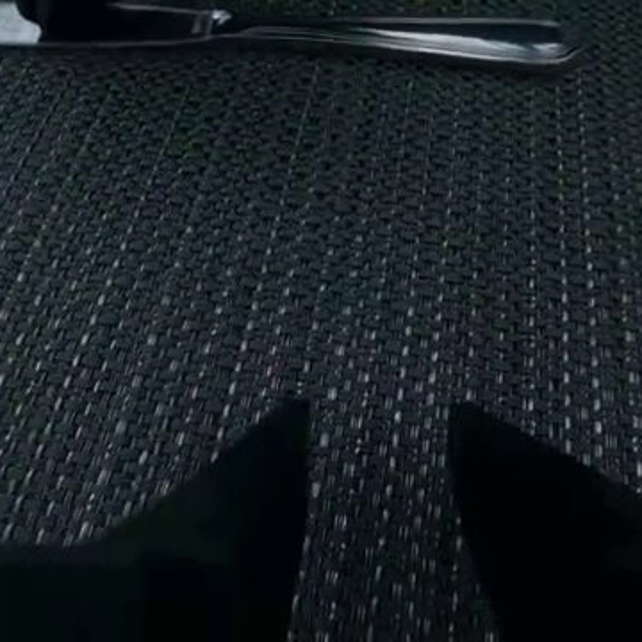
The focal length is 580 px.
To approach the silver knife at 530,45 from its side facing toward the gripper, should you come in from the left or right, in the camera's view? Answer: left
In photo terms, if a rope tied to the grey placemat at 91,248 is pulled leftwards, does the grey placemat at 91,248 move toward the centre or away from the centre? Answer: away from the centre
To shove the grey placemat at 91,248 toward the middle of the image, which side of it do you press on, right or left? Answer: left
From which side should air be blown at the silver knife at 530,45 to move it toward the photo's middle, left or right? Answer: right
